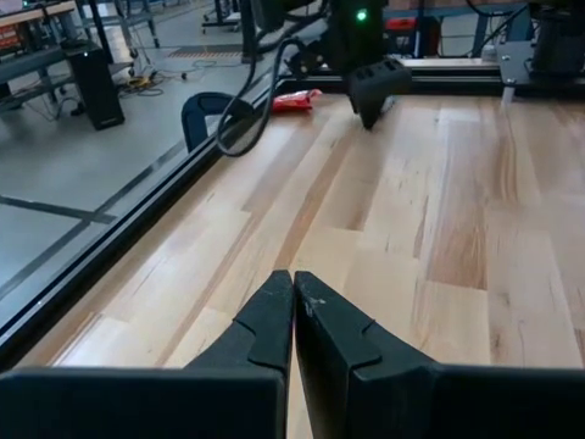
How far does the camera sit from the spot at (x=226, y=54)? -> Around 4720 millimeters.
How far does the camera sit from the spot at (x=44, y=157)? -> Around 2692 millimeters.
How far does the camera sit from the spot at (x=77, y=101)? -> Around 3541 millimeters.
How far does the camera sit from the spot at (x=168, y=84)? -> Around 3888 millimeters.
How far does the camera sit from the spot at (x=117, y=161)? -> Around 2557 millimeters.
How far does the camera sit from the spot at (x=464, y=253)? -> Around 302 millimeters.
